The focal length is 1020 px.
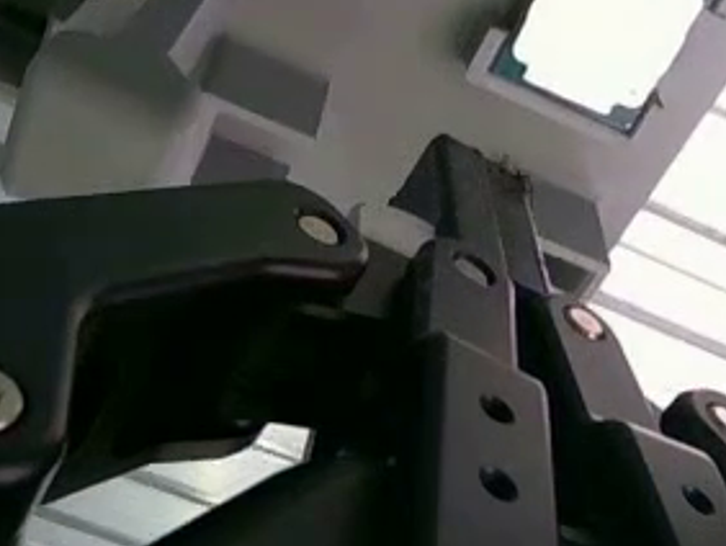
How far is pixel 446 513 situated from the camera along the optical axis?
76mm

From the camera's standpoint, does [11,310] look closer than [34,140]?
Yes

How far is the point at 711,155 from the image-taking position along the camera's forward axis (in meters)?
0.322

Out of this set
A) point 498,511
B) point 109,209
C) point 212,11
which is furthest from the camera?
point 212,11

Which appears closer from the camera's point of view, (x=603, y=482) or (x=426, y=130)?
(x=603, y=482)

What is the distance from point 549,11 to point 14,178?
0.532 feet

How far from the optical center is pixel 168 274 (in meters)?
0.095

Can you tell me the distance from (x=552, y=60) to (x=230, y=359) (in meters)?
0.201

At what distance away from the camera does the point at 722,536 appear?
8.9 cm

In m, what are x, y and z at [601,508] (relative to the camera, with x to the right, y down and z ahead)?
(0.023, 0.023, 0.098)

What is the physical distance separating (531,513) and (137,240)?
44 millimetres

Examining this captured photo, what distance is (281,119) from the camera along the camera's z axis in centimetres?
28.0

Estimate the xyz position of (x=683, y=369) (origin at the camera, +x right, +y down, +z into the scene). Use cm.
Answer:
(11.8, 3.5, 37.1)

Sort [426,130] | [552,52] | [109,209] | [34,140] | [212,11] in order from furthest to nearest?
[426,130], [552,52], [212,11], [34,140], [109,209]

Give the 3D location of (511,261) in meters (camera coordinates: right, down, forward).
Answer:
(0.020, -0.002, 0.138)

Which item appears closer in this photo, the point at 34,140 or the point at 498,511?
the point at 498,511

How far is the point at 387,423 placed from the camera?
10.1cm

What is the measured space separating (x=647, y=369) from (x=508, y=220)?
0.243m

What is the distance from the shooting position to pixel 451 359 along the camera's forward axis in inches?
3.91

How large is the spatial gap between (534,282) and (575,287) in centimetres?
17.0

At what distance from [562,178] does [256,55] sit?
104 mm

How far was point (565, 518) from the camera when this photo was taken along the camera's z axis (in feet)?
0.338

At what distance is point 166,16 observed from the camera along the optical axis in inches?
7.60
